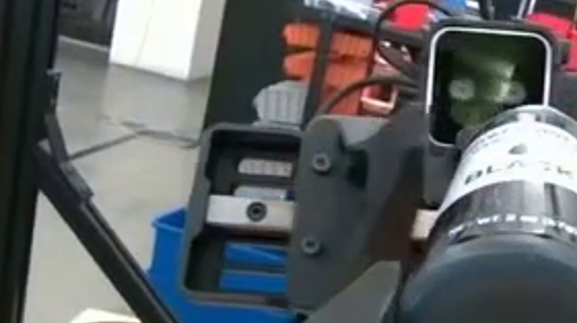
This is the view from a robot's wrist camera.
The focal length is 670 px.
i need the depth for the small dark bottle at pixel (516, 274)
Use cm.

8.4

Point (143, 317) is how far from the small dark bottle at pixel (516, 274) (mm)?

557

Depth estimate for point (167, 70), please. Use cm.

550.4

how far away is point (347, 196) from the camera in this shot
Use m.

0.204

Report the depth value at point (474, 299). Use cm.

8.6

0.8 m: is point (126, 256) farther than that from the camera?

No

